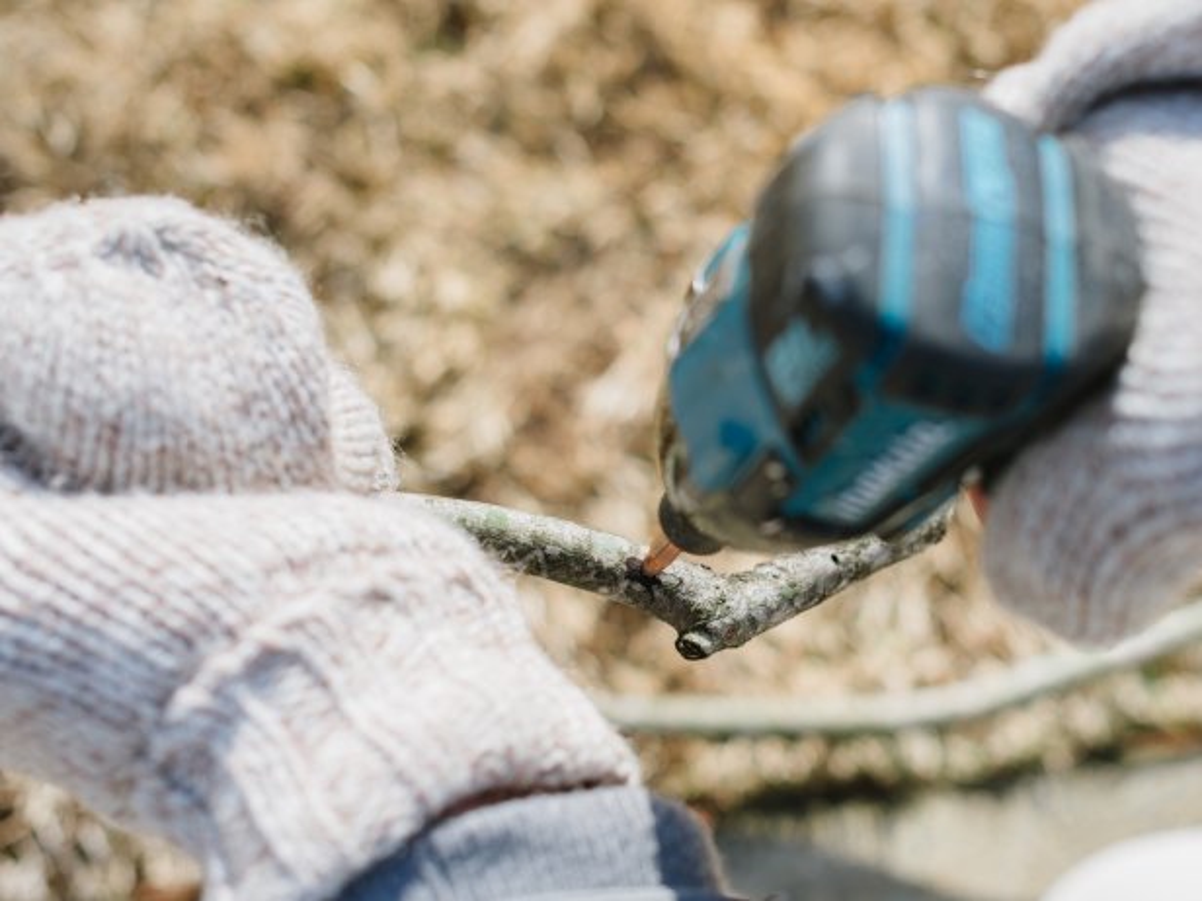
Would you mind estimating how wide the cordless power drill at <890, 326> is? Somewhere near 8.0 cm.
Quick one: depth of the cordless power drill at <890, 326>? It's roughly 47.3 cm from the lens.
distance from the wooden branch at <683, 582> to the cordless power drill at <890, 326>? ~20.7 cm
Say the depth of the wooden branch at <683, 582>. About 66.5 cm.
